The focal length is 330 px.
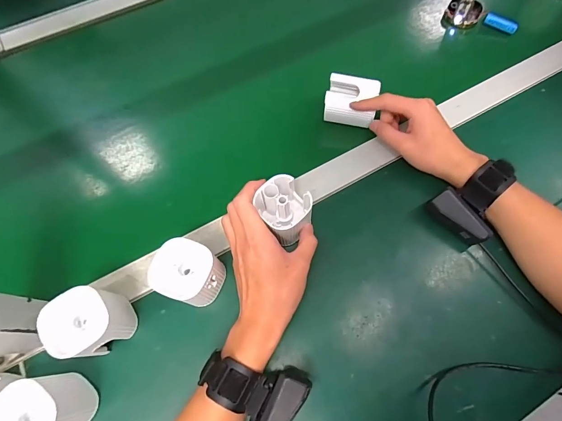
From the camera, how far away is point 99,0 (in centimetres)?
57.1

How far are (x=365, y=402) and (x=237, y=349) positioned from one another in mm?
140

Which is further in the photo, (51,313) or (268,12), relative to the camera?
(268,12)

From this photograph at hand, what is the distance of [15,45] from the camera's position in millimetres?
544

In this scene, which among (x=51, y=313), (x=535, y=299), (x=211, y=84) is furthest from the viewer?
(x=211, y=84)

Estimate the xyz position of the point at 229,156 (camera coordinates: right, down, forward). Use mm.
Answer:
(-81, -86, 531)

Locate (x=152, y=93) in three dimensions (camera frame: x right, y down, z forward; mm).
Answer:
(-183, -167, 485)

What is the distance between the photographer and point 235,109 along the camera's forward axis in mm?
522

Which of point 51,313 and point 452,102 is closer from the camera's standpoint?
point 51,313

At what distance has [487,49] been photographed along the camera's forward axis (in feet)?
1.70

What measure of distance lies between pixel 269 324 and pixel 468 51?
0.53 m

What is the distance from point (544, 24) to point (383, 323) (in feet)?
2.01

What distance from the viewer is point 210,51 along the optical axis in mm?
526

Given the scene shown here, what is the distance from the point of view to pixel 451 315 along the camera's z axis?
344 millimetres

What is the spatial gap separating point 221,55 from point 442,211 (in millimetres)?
405

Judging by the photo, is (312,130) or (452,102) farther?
(312,130)

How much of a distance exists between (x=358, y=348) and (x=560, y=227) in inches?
9.49

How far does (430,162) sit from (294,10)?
14.50 inches

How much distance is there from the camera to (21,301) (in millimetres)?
327

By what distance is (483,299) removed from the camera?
1.140 feet

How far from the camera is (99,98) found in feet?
1.63

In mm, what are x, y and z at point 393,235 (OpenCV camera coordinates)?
(135, 29, 384)

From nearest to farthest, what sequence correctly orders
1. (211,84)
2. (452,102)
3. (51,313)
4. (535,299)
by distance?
1. (51,313)
2. (535,299)
3. (452,102)
4. (211,84)
